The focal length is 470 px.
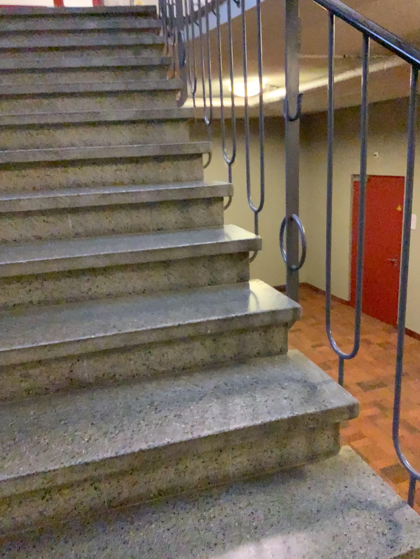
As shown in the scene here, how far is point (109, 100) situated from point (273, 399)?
6.35 feet

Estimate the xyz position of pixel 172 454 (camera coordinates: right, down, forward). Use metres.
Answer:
(-0.08, 0.42, 1.09)

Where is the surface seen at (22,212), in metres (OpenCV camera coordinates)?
(-0.70, -0.23, 1.74)

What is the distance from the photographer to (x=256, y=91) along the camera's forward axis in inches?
64.8

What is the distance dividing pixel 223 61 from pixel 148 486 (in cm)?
162

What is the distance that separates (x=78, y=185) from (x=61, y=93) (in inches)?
31.8

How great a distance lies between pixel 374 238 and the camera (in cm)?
112

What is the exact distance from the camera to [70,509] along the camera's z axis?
3.52ft

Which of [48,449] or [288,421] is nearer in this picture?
[48,449]

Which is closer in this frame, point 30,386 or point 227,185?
point 30,386

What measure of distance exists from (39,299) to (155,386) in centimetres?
52

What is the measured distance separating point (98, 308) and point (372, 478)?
93 centimetres

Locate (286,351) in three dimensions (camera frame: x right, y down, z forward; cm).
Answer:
(25, 25, 148)

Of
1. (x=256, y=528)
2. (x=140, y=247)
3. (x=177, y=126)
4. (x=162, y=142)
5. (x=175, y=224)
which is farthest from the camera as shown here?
(x=177, y=126)

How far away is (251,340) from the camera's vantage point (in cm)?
142

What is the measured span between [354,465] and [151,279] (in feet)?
2.79

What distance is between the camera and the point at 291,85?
55.3 inches

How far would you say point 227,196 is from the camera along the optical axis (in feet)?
6.32

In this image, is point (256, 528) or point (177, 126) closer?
point (256, 528)

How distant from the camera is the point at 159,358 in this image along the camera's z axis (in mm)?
1365

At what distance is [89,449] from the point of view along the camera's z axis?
1.04 m

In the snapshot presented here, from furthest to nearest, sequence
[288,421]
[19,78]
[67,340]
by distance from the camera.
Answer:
[19,78]
[67,340]
[288,421]

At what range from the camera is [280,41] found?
148 centimetres
